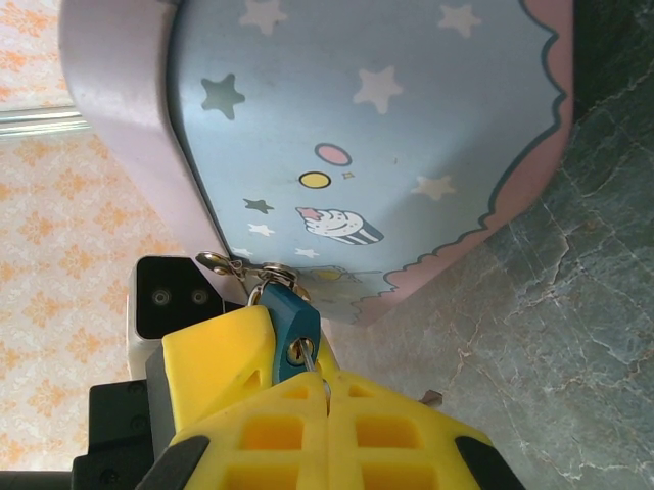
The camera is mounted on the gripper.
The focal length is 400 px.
- Work out how far the pale blue cartoon tin at pixel (358,134) is from the camera's viewpoint. Report lengths in centimetres.
- 6.1 centimetres.
- Work out how far the key at pixel (308,353) is from the camera's viewpoint. Report lengths in centimetres.
- 11.1 centimetres.
- Work out how far the small teal padlock at pixel (288,323) is from the camera's viewpoint. Report lengths in centimetres.
- 10.9 centimetres.
- Work out how far the spot at pixel (331,364) is from the camera's viewpoint. Report lengths in centimetres.
- 11.9 centimetres.
- Work out how far the spot at pixel (406,157) is from the camera's viewpoint. Report lengths in centimetres.
- 6.4 centimetres.
- Work out how far the spot at pixel (149,336) is from the camera's viewpoint. Report lengths in centimetres.
- 17.9 centimetres.
